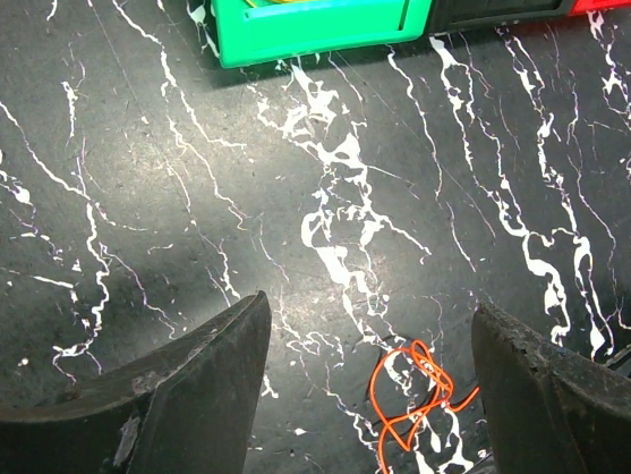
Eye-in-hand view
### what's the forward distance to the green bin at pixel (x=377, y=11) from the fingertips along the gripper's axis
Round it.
Approx. 0.19m.

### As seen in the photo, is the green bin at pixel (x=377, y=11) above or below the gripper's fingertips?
Above.

